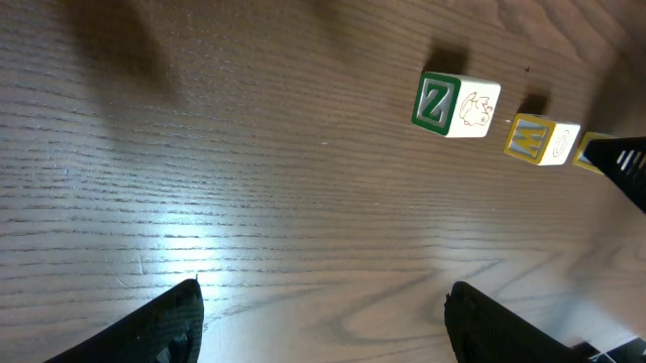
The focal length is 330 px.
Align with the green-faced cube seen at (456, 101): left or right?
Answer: Right.
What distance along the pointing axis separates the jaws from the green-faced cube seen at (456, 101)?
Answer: 9.4 centimetres in the pointing direction.
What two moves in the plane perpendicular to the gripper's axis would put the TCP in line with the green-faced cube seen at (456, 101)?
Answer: You'd move 6.6 centimetres to the right and 3.7 centimetres up.
